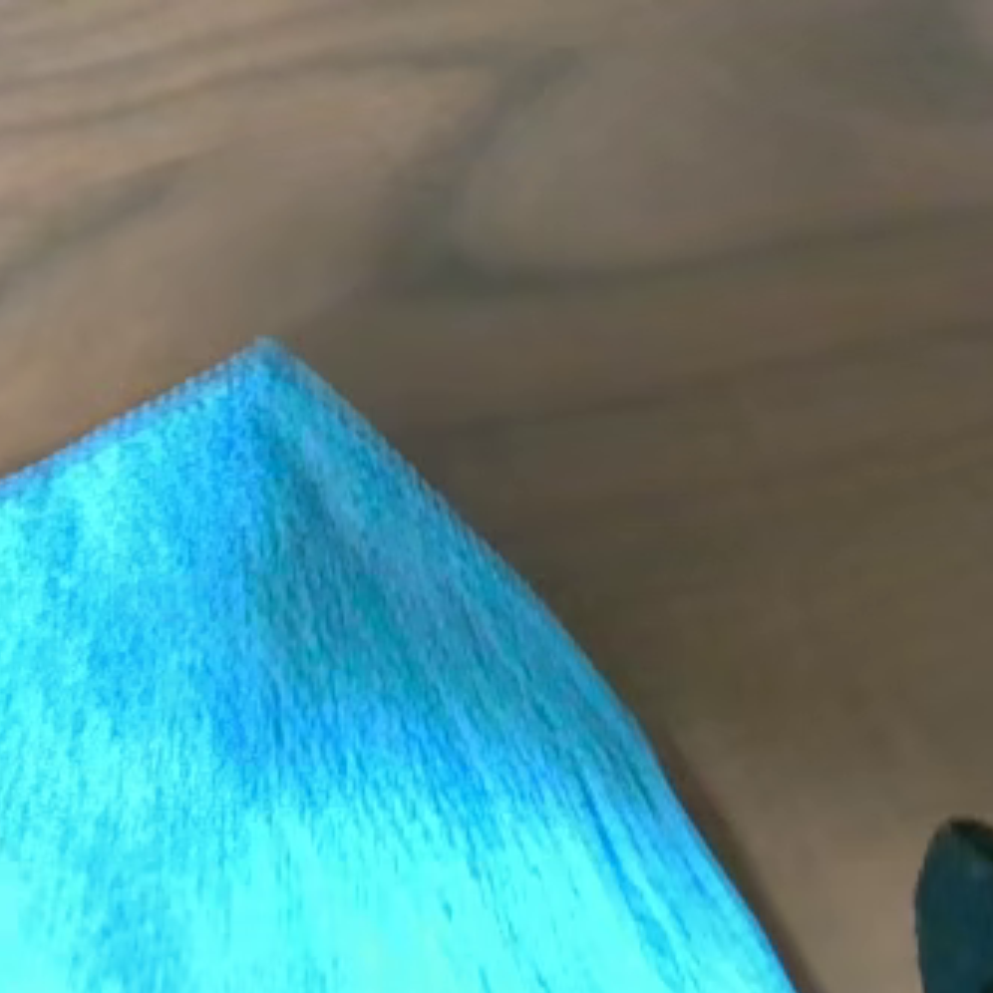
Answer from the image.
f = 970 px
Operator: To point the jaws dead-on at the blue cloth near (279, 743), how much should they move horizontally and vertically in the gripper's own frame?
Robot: To line the gripper up with the blue cloth near (279, 743) in its own frame, it should move 1.0 inches to the left and 1.0 inches down.
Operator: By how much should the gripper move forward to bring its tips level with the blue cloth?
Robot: To be level with the blue cloth, the gripper must still advance 2.3 inches.
